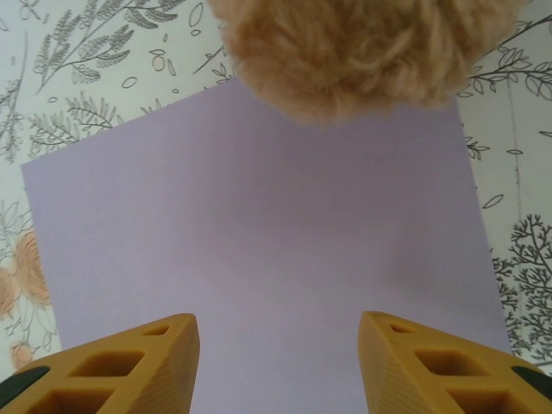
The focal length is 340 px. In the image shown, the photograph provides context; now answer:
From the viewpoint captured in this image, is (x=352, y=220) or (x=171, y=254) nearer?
(x=352, y=220)

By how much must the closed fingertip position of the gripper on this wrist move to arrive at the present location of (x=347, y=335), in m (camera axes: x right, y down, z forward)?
(0.023, 0.010, 0.022)

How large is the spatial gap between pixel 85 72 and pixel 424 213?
15.1 cm

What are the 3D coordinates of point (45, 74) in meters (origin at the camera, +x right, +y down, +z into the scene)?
(-0.109, -0.062, 0.159)

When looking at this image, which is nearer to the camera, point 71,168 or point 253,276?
point 253,276

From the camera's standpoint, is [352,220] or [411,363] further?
[352,220]

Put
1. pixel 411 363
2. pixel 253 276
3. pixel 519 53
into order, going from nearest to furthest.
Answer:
pixel 411 363
pixel 519 53
pixel 253 276

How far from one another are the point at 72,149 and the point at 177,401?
0.128 meters

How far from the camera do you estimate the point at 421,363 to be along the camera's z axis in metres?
0.066

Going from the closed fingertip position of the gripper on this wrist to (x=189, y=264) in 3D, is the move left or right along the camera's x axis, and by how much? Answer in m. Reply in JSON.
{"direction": "left", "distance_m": 0.036}

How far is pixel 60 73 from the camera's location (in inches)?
6.10

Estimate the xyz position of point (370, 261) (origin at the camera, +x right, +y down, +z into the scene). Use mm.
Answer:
(30, 18, 110)

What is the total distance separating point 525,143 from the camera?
92 mm

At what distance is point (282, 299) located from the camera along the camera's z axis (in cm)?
12.3

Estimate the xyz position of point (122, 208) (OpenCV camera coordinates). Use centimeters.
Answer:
(-6.7, 0.1, 14.8)

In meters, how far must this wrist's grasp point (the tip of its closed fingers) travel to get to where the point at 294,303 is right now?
0.029

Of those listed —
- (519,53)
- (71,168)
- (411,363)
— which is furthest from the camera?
(71,168)

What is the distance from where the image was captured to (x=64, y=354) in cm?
7.0

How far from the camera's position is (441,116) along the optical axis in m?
0.099

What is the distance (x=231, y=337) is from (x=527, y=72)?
5.07 inches

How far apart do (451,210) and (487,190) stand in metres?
0.011

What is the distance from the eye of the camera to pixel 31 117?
0.542ft

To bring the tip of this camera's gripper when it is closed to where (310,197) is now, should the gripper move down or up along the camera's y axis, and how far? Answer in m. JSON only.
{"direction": "up", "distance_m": 0.037}

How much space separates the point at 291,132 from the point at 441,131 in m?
0.047

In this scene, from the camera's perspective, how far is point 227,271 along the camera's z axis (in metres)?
0.131

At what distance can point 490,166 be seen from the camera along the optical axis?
0.312ft

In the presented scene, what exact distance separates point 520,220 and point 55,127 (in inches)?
7.44
